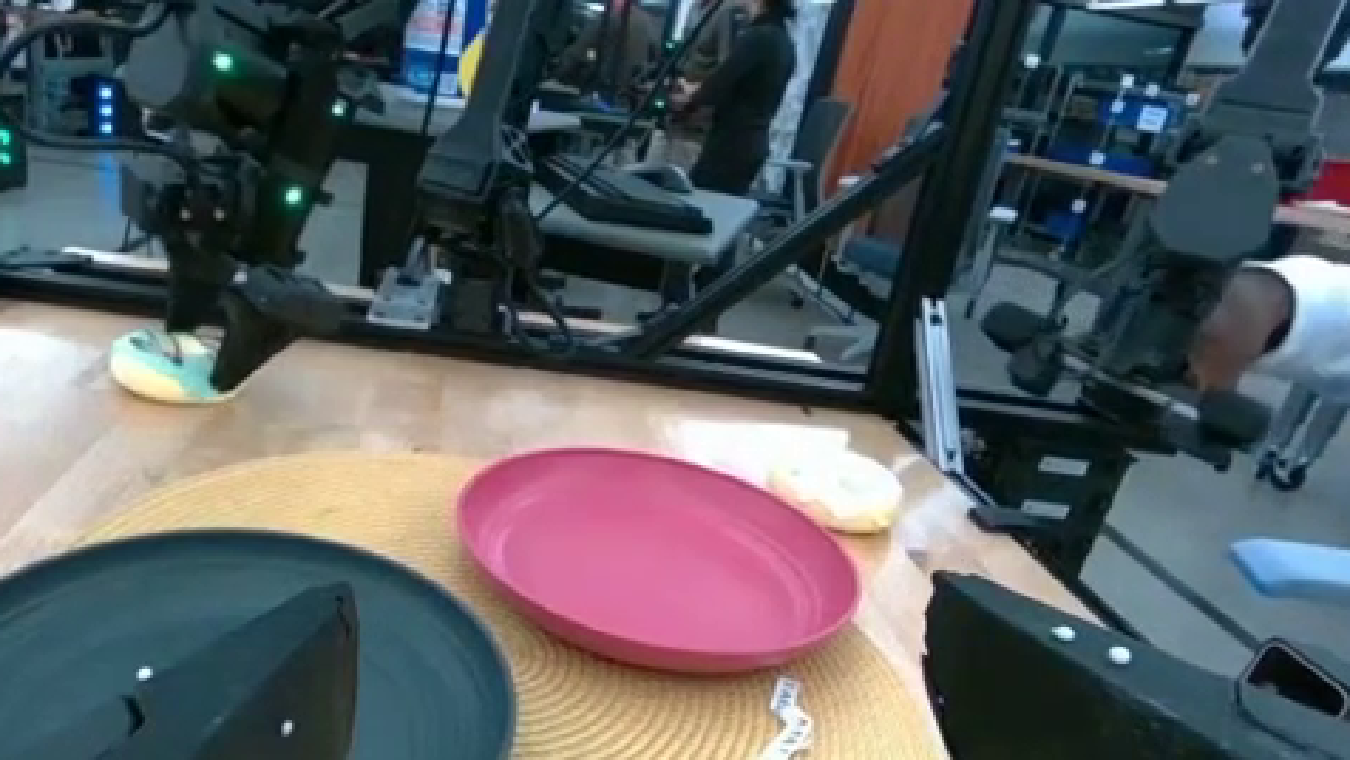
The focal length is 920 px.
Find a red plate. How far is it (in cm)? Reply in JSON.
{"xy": [659, 560], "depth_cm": 47.5}
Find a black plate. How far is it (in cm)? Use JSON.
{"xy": [46, 642], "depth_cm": 32.5}
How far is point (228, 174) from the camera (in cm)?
53.9
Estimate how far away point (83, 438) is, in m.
0.513
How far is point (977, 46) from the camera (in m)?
0.700
